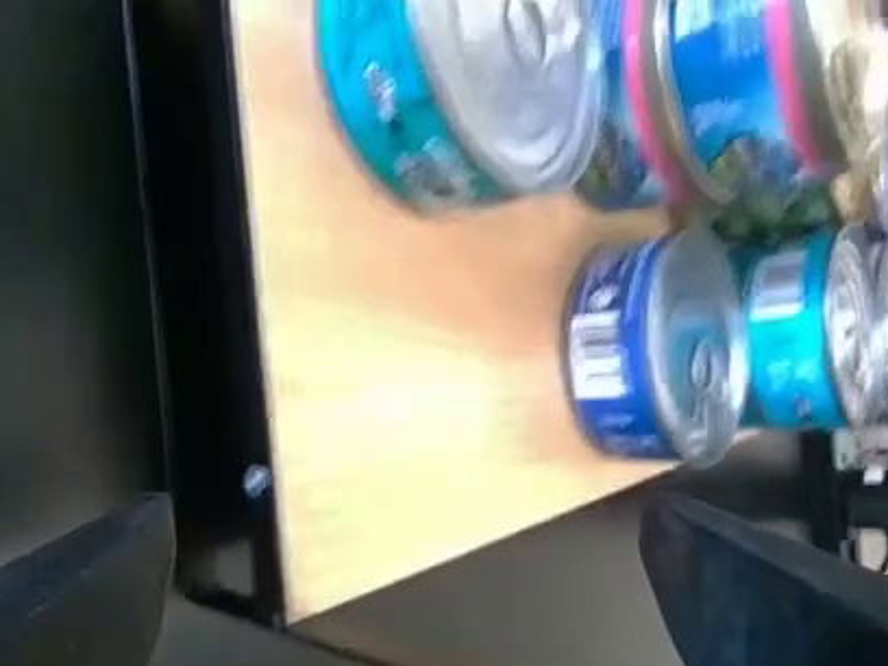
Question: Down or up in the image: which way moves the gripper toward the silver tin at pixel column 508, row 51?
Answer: up

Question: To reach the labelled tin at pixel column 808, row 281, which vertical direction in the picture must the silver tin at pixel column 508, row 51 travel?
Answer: down

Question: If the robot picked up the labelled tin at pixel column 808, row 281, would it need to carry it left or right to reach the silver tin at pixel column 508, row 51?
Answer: left

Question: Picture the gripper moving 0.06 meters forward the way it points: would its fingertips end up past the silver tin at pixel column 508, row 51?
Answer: no

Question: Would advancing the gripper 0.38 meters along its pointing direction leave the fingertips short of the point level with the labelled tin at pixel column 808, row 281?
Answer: no

